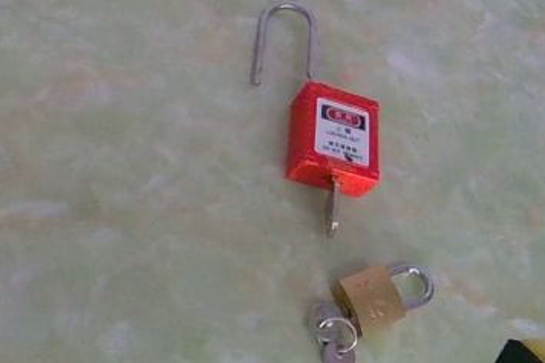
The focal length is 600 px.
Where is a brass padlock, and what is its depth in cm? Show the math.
Pixel: (369, 297)
Opposite edges: (372, 269), (398, 319)
Size in the image = √((398 − 372)² + (319 − 269)²) = 56 px
Real size ≈ 2.3 cm
Depth = focal length × real size / size in the image = 600 × 2.3 / 56 = 24.6 cm
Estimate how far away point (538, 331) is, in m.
0.29
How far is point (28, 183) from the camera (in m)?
0.25
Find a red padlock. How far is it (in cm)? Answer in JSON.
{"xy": [331, 155], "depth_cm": 27.1}
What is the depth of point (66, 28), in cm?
28.8
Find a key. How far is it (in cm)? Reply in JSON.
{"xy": [339, 359], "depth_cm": 25.1}
